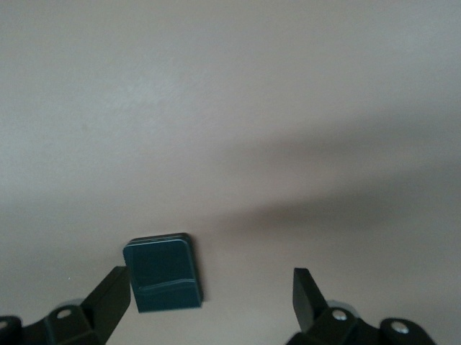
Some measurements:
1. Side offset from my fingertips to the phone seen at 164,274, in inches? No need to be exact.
Probably 2 inches to the left.
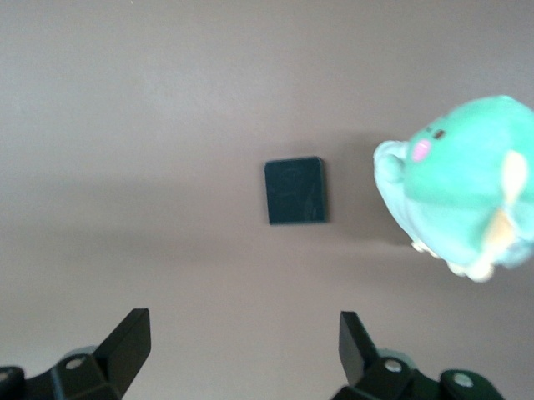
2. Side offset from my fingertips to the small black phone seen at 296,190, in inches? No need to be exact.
Probably 2 inches to the right.
